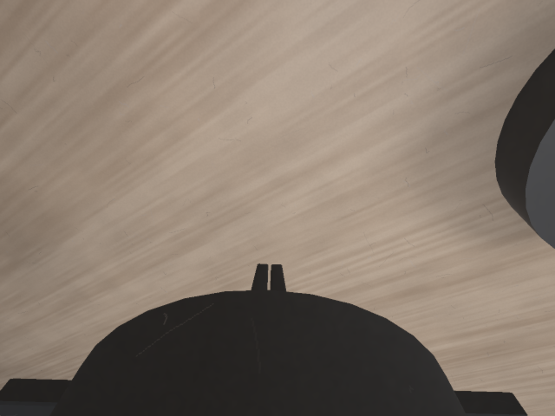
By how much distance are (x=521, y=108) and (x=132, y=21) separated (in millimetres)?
155

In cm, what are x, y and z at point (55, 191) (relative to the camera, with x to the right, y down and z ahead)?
(-12.3, -0.9, 16.9)

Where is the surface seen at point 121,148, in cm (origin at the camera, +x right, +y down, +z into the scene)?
(-7.7, -2.9, 15.0)

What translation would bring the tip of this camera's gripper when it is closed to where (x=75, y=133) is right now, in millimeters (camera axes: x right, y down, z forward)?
(-94, -64, 34)

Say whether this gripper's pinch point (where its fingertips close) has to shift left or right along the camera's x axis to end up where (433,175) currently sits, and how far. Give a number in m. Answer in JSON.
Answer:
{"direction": "right", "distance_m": 0.077}

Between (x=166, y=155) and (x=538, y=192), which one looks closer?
(x=538, y=192)

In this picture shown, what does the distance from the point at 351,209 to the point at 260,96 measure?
0.240ft

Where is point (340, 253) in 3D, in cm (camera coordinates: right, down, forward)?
(3.7, 2.7, 17.9)

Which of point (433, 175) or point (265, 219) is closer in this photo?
point (433, 175)

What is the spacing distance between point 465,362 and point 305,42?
254 millimetres

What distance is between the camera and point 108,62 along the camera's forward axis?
0.128 m

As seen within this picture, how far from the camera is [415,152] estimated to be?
14.0cm

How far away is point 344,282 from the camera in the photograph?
0.635 feet

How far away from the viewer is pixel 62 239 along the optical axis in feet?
0.625

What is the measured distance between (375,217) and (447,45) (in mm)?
82

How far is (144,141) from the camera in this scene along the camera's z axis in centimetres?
14.7

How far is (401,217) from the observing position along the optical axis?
0.529 feet

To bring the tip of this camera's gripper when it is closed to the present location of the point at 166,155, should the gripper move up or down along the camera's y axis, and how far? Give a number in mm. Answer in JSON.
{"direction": "up", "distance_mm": 54}

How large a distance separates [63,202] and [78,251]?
3.9cm

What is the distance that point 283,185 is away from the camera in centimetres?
15.6

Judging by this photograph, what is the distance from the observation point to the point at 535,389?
0.249 meters

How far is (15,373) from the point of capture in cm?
30.6

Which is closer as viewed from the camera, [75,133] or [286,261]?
[75,133]

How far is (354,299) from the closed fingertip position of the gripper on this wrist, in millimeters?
109

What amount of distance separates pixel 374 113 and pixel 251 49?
0.057 metres

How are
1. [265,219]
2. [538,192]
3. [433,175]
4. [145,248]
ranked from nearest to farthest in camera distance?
[538,192], [433,175], [265,219], [145,248]

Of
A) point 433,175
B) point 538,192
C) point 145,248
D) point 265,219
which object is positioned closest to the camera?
point 538,192
